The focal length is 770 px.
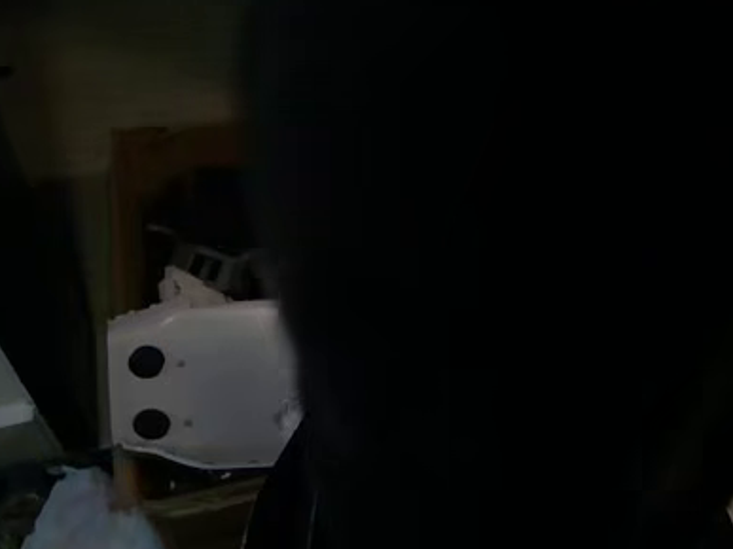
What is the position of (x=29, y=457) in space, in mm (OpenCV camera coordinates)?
(-345, 184, 800)

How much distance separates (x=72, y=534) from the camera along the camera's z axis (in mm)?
723

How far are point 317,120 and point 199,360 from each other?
2.204ft

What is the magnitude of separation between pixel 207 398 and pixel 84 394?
0.184m

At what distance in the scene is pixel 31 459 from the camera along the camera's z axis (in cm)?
80.1

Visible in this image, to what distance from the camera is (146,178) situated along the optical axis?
927mm

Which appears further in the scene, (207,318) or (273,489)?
(207,318)

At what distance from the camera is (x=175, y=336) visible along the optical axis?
711mm

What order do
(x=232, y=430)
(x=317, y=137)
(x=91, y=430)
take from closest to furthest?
(x=317, y=137) → (x=232, y=430) → (x=91, y=430)

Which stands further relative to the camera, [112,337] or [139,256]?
[139,256]

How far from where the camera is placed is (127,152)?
895 mm

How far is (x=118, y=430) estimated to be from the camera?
0.641 metres

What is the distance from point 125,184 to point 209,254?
0.416 ft

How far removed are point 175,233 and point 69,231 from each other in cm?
17.9

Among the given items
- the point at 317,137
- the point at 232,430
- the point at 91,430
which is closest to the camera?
the point at 317,137

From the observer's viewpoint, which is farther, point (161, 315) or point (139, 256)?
point (139, 256)

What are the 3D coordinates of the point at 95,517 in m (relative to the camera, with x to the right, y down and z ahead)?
(-0.252, 0.223, 0.729)

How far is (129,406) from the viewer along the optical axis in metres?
0.661

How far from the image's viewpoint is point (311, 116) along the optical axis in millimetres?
62

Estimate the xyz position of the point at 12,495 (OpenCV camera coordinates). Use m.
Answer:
(-0.345, 0.212, 0.766)

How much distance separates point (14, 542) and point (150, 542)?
130mm

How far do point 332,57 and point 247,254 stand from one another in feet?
2.714

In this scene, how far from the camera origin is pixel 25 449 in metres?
0.789
